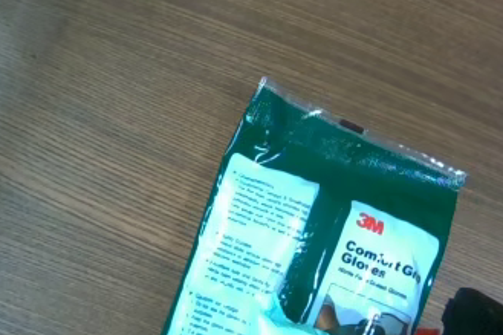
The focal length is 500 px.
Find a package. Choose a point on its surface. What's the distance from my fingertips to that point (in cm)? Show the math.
Where the fingertips would meet: pixel (182, 321), depth ~ 9.5 cm
Package: pixel (326, 227), depth ~ 26.9 cm
Forward = object depth - fingertip depth = 26.9 - 9.5 = 17.4 cm
Right of the fingertips ~ 7.7 cm
Down from the fingertips ~ 1.1 cm
Straight-line distance = sqrt(forward**2 + right**2 + down**2) = sqrt(17.4**2 + 7.7**2 + 1.1**2) = 19.1 cm
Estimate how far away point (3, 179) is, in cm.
27.4
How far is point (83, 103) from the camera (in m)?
0.285
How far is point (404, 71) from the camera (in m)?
0.306
